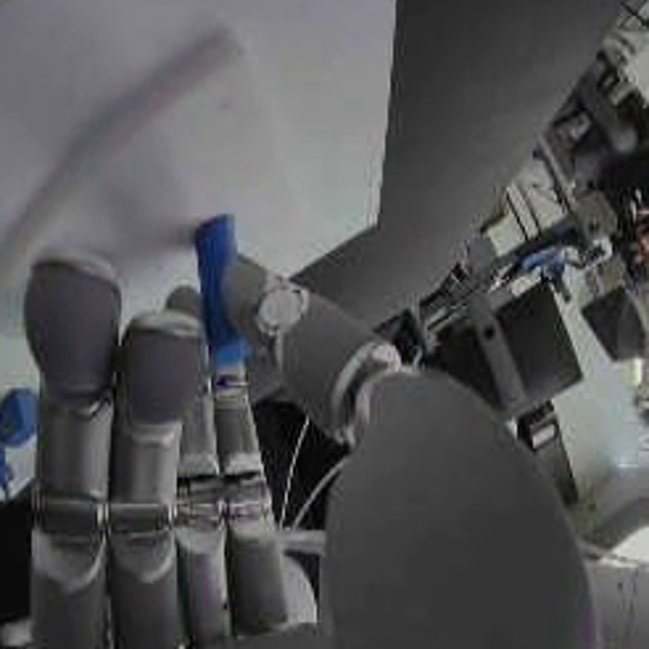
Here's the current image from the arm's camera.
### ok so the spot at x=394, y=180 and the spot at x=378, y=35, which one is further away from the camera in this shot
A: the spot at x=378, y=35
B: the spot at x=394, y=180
B

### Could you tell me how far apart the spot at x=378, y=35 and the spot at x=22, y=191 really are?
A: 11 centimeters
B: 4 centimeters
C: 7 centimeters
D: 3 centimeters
A

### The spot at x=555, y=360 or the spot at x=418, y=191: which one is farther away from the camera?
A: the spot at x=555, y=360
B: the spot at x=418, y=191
A

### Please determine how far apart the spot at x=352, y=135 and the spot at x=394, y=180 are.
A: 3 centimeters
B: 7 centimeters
B

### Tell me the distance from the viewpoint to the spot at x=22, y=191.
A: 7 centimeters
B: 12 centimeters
A

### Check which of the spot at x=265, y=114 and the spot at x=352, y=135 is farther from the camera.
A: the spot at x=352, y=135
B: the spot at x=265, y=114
A

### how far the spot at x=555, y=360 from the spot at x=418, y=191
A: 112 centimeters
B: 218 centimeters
A

